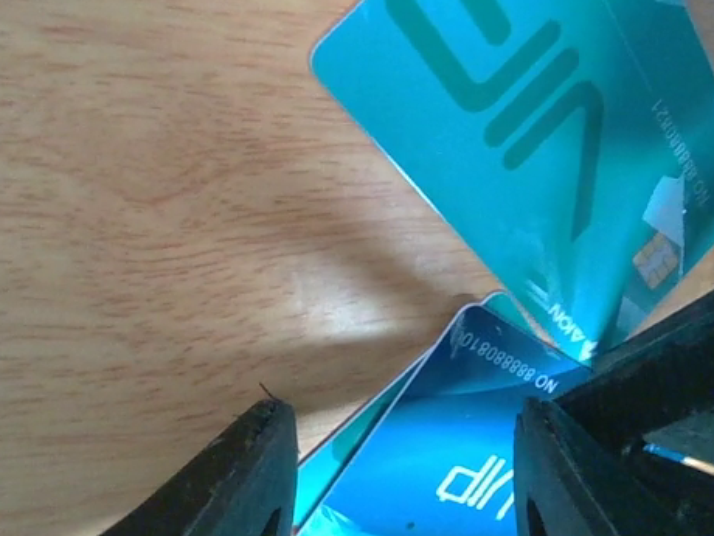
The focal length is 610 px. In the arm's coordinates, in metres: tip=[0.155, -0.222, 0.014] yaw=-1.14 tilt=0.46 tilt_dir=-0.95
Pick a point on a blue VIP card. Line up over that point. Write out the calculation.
Blue VIP card: pixel (416, 510)
Going straight down, the gripper lands at: (380, 400)
Gap right in the image ≈ 0.007 m
Gap up in the image ≈ -0.028 m
Image right, in the arm's axes = (cos(yaw), sin(yaw)) = (cos(-1.14), sin(-1.14)) = (0.418, -0.909)
Image up, in the arm's axes = (-sin(yaw), cos(yaw)) = (0.909, 0.418)
Move = gap right × image right + gap up × image up = 0.007 × (0.418, -0.909) + (-0.028) × (0.909, 0.418) = (-0.023, -0.018) m
Target = tip + move = (0.155, -0.222) + (-0.023, -0.018) = (0.132, -0.240) m
Length of the move = √((-0.023)² + (-0.018)²) = 0.029 m
Lined up to begin with (within 0.02 m)? 0.029 ≥ 0.02, so no
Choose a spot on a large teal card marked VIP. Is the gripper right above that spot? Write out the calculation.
Large teal card marked VIP: pixel (523, 67)
Going straight down, the gripper lands at: (380, 400)
Gap right in the image ≈ 0.024 m
Gap up in the image ≈ 0.054 m
Image right, in the arm's axes = (cos(yaw), sin(yaw)) = (cos(-1.14), sin(-1.14)) = (0.418, -0.909)
Image up, in the arm's axes = (-sin(yaw), cos(yaw)) = (0.909, 0.418)
Move = gap right × image right + gap up × image up = 0.024 × (0.418, -0.909) + 0.054 × (0.909, 0.418) = (0.059, 0.001) m
Target = tip + move = (0.155, -0.222) + (0.059, 0.001) = (0.214, -0.221) m
Length of the move = √(0.059² + 0.001²) = 0.059 m
Lined up (within 0.02 m)? 0.059 ≥ 0.02, so no
